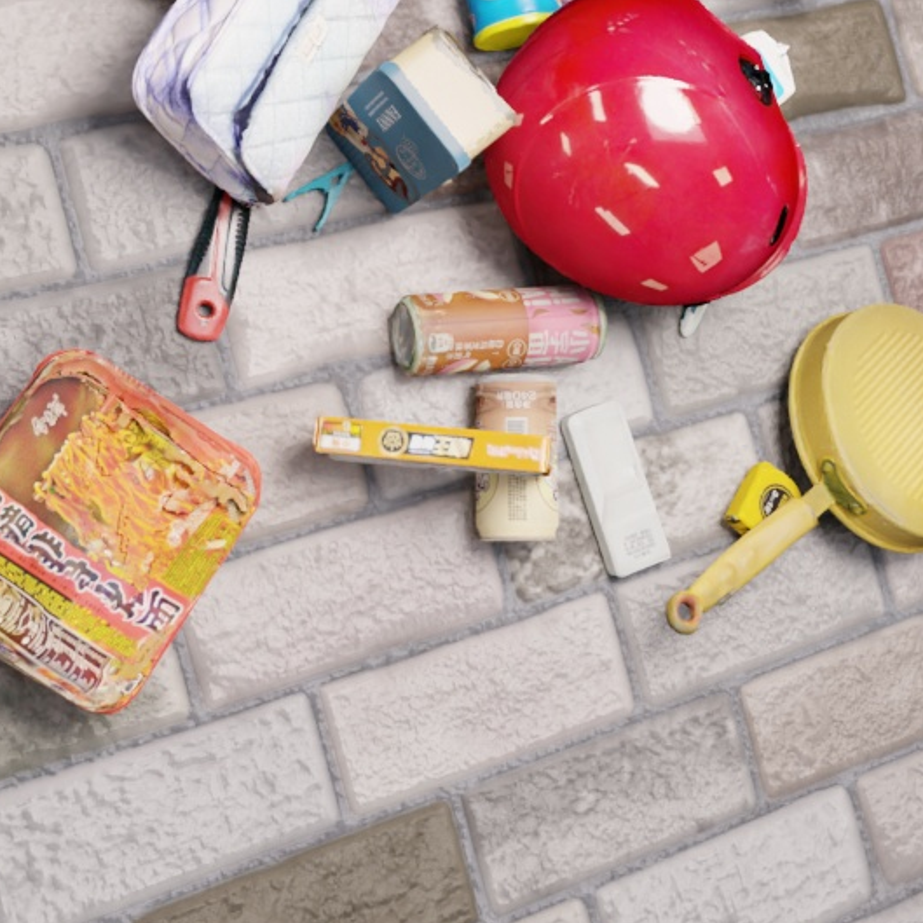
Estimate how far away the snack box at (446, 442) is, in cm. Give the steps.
Edges: (313, 436), (552, 457)
True span ≈ 16.0 cm
Span in the image = √((552 − 313)² + (457 − 436)²) = 240 px
Focal length ≈ 1600 px
Distance from the camera = focal length × true span / span in the image = 1600 × 16.0 / 240 = 106.7 cm
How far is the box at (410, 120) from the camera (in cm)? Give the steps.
Edges: (357, 174), (481, 73)
True span ≈ 10.7 cm
Span in the image = √((481 − 357)² + (174 − 73)²) = 160 px
Distance from the camera = focal length × true span / span in the image = 1600 × 10.7 / 160 = 107.0 cm
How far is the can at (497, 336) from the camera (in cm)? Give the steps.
Edges: (388, 337), (606, 324)
True span ≈ 15.5 cm
Span in the image = √((606 − 388)² + (337 − 324)²) = 218 px
Distance from the camera = focal length × true span / span in the image = 1600 × 15.5 / 218 = 113.8 cm
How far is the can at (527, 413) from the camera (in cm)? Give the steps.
Edges: (514, 378), (516, 542)
True span ≈ 11.6 cm
Span in the image = √((516 − 514)² + (542 − 378)²) = 164 px
Distance from the camera = focal length × true span / span in the image = 1600 × 11.6 / 164 = 113.2 cm
